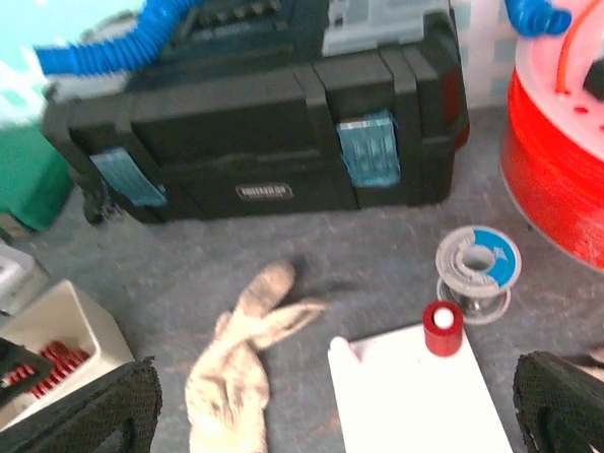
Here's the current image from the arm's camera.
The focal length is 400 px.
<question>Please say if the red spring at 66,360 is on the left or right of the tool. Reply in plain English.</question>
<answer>With respect to the fingers, the red spring at 66,360 is located on the left.</answer>
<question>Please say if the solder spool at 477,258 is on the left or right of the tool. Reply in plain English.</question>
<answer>With respect to the fingers, the solder spool at 477,258 is located on the right.</answer>
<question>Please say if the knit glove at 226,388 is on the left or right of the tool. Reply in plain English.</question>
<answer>With respect to the fingers, the knit glove at 226,388 is located on the left.</answer>
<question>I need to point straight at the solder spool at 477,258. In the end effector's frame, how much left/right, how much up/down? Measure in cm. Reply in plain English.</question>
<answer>The sideways and vertical offset from the gripper's axis to the solder spool at 477,258 is 12.1 cm to the right and 8.2 cm down.</answer>
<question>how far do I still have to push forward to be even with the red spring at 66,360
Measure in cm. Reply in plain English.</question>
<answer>Looking down the gripper's axis, the fingertips are behind the red spring at 66,360 by 22.8 cm.</answer>
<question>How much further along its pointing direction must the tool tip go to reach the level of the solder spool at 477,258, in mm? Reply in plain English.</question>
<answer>The approach depth from the fingertips to the solder spool at 477,258 is about 209 mm.</answer>
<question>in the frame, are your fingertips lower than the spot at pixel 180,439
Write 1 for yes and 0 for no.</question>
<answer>0.</answer>
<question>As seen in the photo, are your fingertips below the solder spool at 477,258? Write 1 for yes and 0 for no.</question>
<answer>1.</answer>
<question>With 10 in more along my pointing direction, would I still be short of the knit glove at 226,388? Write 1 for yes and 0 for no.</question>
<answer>0</answer>
